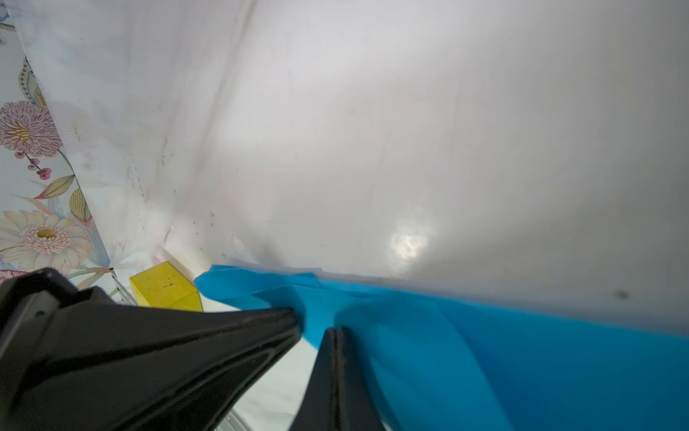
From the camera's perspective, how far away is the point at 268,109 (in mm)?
82

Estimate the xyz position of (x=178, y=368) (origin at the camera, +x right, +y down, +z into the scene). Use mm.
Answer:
(-51, 50, 78)

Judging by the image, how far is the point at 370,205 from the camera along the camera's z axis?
0.231 ft

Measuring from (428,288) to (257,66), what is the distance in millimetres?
85

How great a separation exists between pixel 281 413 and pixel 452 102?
0.199m

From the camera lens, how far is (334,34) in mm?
61

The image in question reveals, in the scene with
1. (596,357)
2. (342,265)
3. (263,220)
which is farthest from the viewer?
(263,220)

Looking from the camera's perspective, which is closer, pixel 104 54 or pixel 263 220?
pixel 263 220

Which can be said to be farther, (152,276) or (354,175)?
(152,276)

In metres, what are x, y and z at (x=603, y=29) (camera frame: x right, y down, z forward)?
(0.041, -0.025, 0.037)

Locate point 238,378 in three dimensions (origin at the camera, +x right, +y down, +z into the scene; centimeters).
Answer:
(-4.1, 6.8, 10.0)

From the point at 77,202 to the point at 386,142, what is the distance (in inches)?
27.29

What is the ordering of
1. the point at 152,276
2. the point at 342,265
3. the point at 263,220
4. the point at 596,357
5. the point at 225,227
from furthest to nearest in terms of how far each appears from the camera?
the point at 152,276 → the point at 225,227 → the point at 263,220 → the point at 342,265 → the point at 596,357

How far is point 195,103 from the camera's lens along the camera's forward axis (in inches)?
4.41

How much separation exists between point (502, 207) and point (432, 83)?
2.9 centimetres

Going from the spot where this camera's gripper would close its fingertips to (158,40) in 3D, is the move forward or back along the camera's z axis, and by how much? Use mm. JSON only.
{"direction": "forward", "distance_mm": 22}

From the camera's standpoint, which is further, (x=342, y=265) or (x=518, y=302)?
(x=342, y=265)

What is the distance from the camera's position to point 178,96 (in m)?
0.120

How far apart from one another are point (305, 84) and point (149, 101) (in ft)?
0.426

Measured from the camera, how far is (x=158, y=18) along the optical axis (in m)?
0.111

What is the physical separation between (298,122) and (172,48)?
0.084 m

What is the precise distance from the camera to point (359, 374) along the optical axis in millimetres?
69

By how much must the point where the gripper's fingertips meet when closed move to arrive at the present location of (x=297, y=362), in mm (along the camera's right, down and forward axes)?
(-20, 28, 33)

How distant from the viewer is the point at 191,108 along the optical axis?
11.6 cm

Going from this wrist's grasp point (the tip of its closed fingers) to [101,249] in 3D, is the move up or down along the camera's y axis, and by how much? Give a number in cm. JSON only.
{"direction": "down", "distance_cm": 4.2}

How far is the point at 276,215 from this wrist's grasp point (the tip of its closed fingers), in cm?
5.2

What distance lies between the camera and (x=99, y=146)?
258 millimetres
